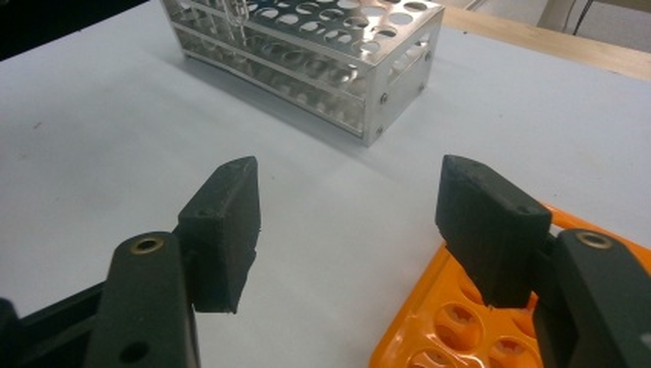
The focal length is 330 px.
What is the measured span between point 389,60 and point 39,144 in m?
0.298

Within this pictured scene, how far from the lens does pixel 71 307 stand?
0.064 m

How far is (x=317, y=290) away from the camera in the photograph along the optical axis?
194mm

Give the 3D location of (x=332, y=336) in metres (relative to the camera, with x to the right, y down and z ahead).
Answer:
(0.004, 0.082, 0.178)

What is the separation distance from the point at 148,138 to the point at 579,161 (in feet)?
1.126

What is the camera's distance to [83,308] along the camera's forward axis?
65 mm

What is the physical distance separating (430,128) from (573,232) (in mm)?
217

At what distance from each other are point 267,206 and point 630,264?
0.198 metres

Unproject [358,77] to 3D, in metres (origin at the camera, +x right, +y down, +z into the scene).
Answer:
(0.024, -0.076, 0.239)

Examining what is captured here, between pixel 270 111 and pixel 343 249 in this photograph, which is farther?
pixel 270 111

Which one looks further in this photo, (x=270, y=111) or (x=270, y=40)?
(x=270, y=111)

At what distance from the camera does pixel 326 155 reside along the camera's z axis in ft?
0.862

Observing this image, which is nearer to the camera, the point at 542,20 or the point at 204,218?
the point at 204,218

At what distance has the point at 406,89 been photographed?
0.896ft

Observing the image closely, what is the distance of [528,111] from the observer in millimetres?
285

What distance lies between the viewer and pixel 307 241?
215 millimetres

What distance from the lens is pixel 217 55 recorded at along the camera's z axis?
328 millimetres

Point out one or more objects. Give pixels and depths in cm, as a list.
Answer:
- metal rack (307, 52): 25.7 cm
